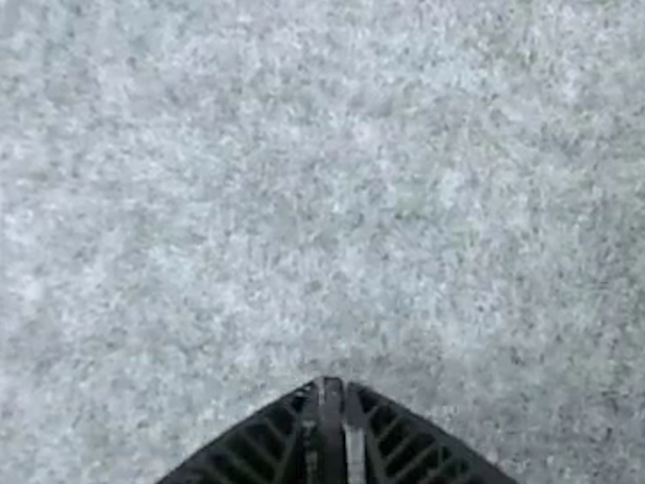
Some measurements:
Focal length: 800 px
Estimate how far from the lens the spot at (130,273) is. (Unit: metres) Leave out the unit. 0.135
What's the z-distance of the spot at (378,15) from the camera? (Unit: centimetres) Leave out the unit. 14.1
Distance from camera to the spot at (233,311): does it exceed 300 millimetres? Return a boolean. False
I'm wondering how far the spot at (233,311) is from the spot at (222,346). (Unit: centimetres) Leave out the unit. 0.6
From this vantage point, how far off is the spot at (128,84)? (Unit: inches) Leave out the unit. 5.4
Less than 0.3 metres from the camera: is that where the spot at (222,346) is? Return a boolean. True
